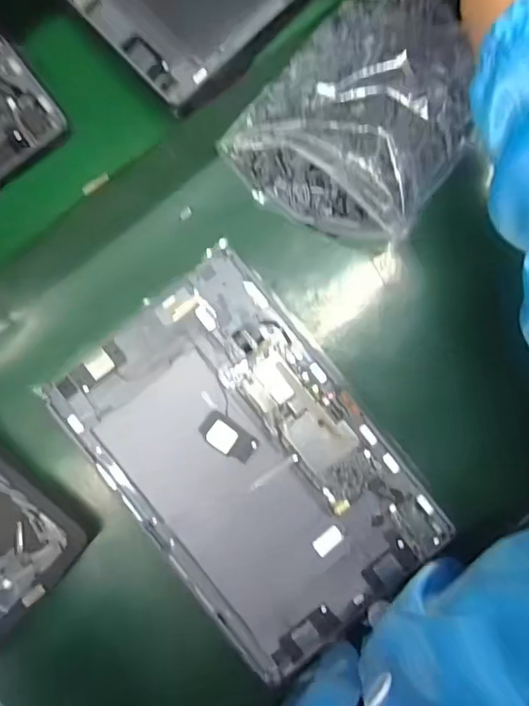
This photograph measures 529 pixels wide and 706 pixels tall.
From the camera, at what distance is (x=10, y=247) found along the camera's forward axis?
1.315 feet

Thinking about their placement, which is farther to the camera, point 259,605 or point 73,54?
point 73,54

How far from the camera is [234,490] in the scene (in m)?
0.369

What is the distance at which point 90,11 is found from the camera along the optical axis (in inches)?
15.52

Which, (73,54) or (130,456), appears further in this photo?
(73,54)

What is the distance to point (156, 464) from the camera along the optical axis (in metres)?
0.369

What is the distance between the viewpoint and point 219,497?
0.369 meters

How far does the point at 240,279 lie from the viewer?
0.372 meters

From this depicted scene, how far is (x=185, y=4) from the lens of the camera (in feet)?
1.302

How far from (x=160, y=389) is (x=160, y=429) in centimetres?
2.8

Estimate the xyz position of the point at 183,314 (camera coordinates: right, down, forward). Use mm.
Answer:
(-57, -27, 374)

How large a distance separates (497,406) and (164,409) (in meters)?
0.266

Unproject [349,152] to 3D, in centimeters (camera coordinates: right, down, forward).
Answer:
(6.2, -14.6, 39.1)

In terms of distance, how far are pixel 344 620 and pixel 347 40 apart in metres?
0.412

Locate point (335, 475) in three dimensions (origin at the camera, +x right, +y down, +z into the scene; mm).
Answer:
(49, 85, 371)

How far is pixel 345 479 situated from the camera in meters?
0.372

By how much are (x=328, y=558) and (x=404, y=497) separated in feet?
0.219

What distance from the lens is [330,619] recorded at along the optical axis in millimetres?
367

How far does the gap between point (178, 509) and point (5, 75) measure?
1.127 feet

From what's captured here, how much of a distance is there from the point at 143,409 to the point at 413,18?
0.341 meters
